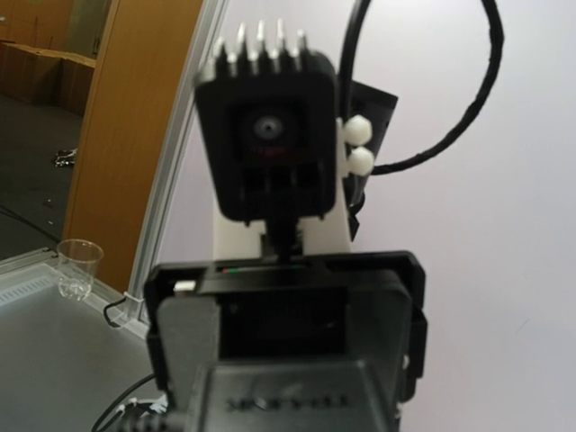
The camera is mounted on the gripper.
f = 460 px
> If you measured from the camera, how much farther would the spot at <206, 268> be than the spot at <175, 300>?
From the camera, the spot at <206, 268> is more distant than the spot at <175, 300> by 22 millimetres.
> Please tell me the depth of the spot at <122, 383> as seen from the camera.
The distance from the camera to the spot at <122, 383> is 671 millimetres.
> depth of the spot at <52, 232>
The distance from the camera to the spot at <52, 232> is 2382 millimetres.
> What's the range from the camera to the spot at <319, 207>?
The spot at <319, 207> appears at a camera distance of 125 millimetres.
